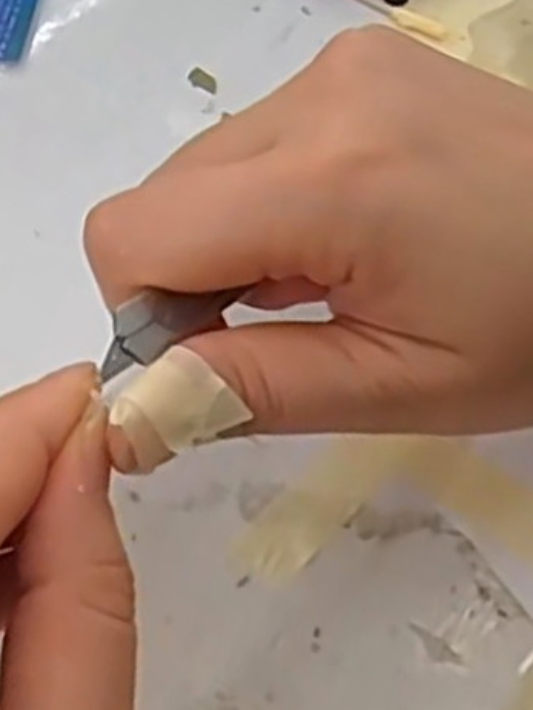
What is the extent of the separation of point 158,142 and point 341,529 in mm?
120

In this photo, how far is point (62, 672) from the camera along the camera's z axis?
0.528 ft

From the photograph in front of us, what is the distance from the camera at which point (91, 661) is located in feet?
0.535

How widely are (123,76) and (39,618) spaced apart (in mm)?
196

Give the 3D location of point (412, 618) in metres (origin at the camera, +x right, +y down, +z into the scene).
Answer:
(0.031, 0.056, 0.247)

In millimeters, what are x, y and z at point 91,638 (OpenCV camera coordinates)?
(-26, 41, 164)

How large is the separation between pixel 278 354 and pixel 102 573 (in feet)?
0.156

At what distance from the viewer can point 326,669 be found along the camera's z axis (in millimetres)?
241

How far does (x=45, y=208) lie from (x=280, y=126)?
121mm

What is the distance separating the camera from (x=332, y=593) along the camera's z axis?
0.248 m

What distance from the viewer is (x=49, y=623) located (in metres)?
0.163

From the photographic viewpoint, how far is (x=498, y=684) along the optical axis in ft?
0.793

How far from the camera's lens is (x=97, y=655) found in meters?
0.164

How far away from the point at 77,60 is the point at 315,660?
0.182m

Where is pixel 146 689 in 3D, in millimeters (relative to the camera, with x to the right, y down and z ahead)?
(-26, 69, 236)

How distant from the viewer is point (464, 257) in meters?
0.180

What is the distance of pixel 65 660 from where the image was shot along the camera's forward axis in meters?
0.162
